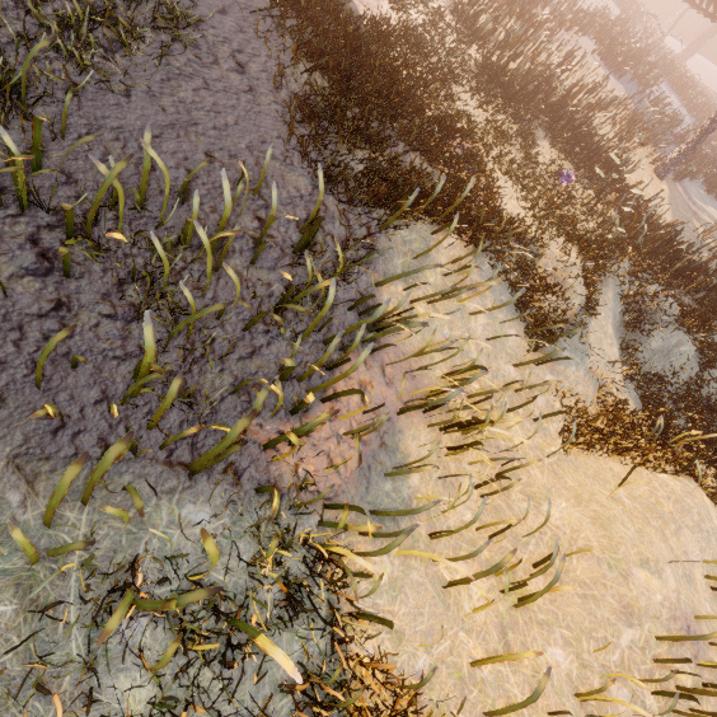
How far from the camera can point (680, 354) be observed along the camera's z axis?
12.4m

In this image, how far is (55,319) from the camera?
3.64m

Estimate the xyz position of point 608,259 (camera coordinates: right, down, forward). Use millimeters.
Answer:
(7359, -2933, 12192)

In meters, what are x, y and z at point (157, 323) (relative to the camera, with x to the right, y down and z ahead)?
(-2.10, -0.37, 4.15)

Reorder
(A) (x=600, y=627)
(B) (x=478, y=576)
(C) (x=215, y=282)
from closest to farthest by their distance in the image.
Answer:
(C) (x=215, y=282) → (B) (x=478, y=576) → (A) (x=600, y=627)

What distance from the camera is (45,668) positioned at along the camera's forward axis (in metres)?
2.76

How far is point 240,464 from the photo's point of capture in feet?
13.3

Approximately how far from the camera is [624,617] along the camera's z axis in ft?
20.6

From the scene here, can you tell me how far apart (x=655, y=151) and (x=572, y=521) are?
2575 centimetres

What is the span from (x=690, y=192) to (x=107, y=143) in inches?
1247

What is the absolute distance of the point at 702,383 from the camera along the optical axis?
13.1 m

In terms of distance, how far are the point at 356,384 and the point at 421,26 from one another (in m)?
12.4

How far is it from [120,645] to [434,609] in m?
3.60

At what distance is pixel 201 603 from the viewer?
3.38 meters

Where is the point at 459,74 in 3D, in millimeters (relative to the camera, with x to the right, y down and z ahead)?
(3028, -8576, 12050)

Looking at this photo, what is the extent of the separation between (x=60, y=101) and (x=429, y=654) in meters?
7.68

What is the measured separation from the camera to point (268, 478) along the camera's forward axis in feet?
13.7

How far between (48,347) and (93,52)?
4.67m

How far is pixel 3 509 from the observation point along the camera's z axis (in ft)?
9.69

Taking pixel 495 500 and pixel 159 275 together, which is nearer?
pixel 159 275

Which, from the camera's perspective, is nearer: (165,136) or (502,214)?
(165,136)

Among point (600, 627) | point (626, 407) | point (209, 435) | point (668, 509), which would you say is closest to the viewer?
point (209, 435)

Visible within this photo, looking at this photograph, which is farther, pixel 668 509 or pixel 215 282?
pixel 668 509
